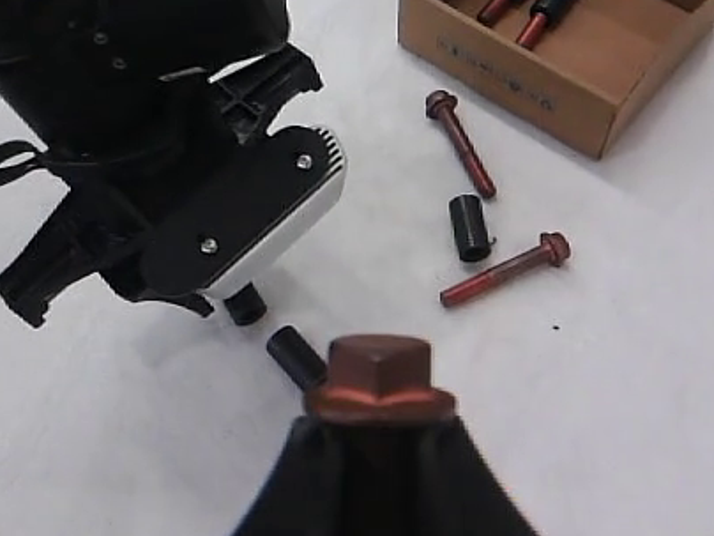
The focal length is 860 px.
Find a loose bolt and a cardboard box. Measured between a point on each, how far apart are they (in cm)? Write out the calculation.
Loose bolt: pixel (462, 144), depth ~ 49.2 cm
Cardboard box: pixel (506, 61), depth ~ 48.8 cm
Gap in the image plane ~ 5.3 cm
Depth gap = 49.2 - 48.8 = 0.4 cm
Distance = sqrt(gap in the image plane**2 + depth gap**2) = sqrt(5.3**2 + 0.4**2) = 5.3 cm
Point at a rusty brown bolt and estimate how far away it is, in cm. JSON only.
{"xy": [380, 375], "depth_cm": 10.5}
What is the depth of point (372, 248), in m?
0.466
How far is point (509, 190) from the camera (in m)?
0.486
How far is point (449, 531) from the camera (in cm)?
7.9
